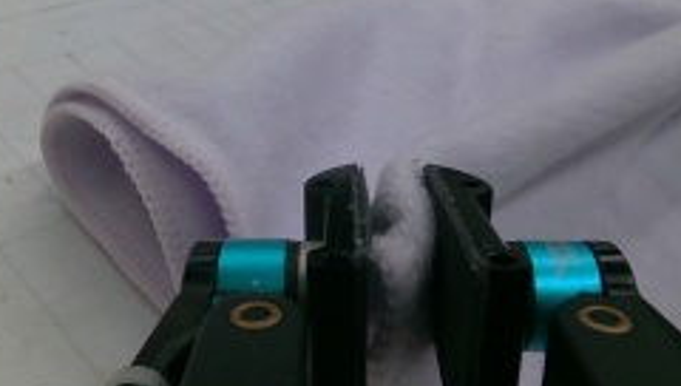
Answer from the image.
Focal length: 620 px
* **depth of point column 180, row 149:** 0.120 meters
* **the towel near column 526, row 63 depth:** 0.260 meters
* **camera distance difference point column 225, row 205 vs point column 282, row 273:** 0.036 meters
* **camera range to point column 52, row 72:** 0.210 meters
